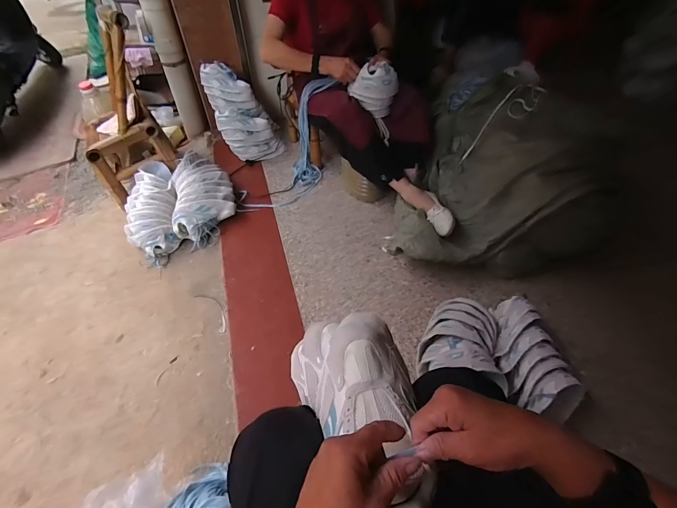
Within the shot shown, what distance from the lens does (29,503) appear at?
2.675 ft

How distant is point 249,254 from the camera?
3.944 ft

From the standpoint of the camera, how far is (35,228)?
144.1 centimetres

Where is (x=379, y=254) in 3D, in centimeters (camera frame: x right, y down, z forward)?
(14.3, 0.2, 118.3)

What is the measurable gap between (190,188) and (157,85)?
106.9 centimetres

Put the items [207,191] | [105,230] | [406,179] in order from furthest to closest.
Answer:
[105,230], [207,191], [406,179]

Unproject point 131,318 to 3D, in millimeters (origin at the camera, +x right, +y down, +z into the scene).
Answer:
(-676, 209, 1108)

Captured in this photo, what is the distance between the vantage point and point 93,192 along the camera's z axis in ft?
5.22

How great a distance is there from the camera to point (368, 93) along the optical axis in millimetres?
1062

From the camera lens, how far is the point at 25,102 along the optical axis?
6.350 ft

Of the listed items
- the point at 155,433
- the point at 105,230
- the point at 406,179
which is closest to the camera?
the point at 155,433

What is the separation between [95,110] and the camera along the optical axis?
150.5 centimetres

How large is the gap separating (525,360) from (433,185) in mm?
676

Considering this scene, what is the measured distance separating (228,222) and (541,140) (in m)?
1.11

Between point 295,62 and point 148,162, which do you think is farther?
point 148,162

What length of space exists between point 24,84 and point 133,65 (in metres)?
0.88

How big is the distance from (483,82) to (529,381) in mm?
986

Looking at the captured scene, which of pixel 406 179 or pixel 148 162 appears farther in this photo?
pixel 148 162

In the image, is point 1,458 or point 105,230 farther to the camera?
point 105,230

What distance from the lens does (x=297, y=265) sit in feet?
3.86

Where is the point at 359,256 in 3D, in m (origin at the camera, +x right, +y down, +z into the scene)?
(0.074, 0.007, 1.192)

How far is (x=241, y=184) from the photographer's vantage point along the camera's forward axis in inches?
58.54

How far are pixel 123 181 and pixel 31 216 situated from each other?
47.3cm
